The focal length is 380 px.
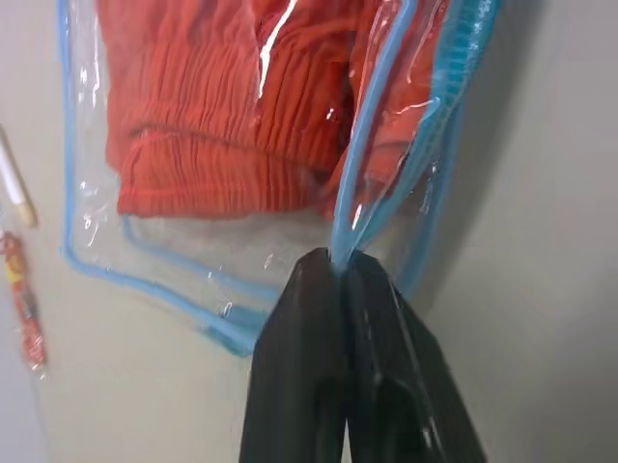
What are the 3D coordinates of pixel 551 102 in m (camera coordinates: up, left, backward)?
(0.031, -0.057, -0.088)

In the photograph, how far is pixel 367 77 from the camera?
8.7 centimetres

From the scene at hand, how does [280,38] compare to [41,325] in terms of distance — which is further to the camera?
[41,325]

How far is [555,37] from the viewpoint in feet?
0.279

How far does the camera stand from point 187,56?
0.386 feet

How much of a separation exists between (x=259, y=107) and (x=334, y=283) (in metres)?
0.056

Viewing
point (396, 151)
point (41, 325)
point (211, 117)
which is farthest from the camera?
point (41, 325)

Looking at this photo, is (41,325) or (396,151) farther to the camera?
(41,325)

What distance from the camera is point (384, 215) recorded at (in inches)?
3.41

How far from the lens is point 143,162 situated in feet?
0.425

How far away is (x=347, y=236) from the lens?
0.278 ft

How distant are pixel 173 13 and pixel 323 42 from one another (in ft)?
0.183

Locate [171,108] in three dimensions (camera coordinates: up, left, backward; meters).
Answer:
(0.041, 0.045, -0.123)

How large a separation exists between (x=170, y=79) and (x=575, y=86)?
0.369 feet

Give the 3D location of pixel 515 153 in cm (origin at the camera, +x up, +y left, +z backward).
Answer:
(2.0, -5.1, -9.4)

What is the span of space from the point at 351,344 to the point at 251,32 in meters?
0.086

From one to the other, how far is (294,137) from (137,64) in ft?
0.224

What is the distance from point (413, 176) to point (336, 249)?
0.076 ft

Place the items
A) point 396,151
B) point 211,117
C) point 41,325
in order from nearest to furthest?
point 396,151
point 211,117
point 41,325

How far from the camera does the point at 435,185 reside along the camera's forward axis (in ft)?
0.331

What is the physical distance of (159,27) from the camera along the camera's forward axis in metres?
0.121

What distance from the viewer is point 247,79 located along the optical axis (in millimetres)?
106
